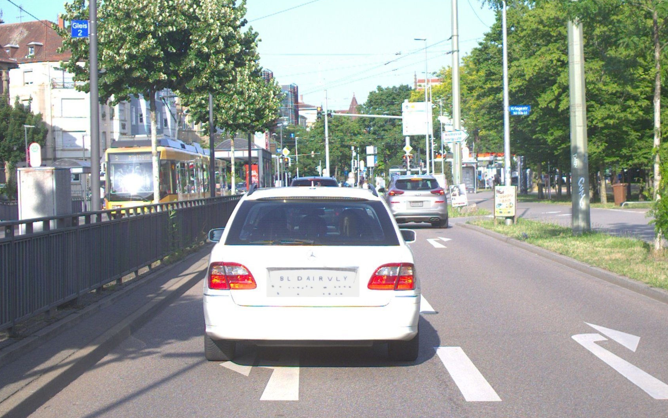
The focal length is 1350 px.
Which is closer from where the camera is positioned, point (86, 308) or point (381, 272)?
point (381, 272)

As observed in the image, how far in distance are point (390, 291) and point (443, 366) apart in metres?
1.49

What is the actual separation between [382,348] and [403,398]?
0.48m

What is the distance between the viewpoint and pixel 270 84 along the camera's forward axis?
1713 inches

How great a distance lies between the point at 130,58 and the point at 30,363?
13974 millimetres

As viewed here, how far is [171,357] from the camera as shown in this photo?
11.8m

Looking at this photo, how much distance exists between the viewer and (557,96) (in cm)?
5733

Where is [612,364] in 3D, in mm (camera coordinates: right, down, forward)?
(2329, 1292, 11295)

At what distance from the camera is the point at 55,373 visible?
10032 mm

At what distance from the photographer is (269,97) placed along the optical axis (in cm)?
4263

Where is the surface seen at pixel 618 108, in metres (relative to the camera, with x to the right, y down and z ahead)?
(11.59, -4.04, 54.91)

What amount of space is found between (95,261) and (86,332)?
202cm

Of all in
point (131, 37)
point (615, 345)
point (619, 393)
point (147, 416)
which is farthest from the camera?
point (131, 37)

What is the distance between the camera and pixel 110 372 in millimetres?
10923

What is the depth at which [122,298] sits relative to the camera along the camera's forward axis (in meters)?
15.3

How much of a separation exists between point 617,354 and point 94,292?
5.63 metres

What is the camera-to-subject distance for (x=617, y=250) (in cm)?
2454

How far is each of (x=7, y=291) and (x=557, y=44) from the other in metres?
49.1

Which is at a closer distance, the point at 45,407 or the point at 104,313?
the point at 45,407

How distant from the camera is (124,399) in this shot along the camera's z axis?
381 inches

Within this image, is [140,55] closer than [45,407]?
No

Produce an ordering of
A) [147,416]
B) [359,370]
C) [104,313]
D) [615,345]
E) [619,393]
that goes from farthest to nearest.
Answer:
[104,313] > [615,345] > [359,370] > [619,393] > [147,416]

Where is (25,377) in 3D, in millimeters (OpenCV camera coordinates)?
(-2252, 1224, 9857)
